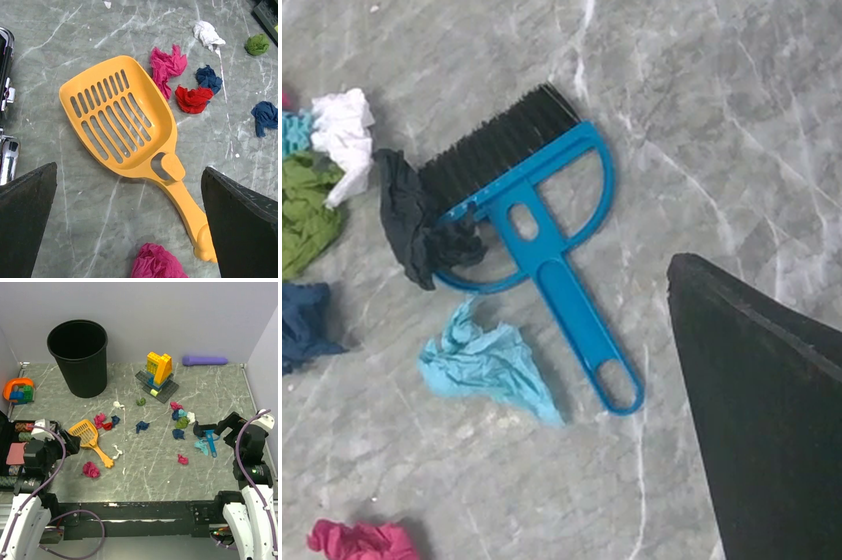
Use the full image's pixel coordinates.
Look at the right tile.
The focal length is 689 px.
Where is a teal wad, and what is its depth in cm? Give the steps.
Pixel: (491, 364)
Opposite edges: (442, 336), (562, 421)
Size in the image = √((562 - 442)² + (421 - 336)²) = 147 px
Real size ≈ 6.5 cm
Depth = focal length · real size / size in the image = 689 · 6.5 / 147 = 30.5 cm
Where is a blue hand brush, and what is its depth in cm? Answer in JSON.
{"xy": [531, 222], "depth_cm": 33.7}
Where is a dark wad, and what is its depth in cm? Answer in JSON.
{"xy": [414, 217], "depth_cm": 33.9}
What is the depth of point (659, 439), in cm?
29.1
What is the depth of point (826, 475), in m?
0.078
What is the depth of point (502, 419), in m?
0.316
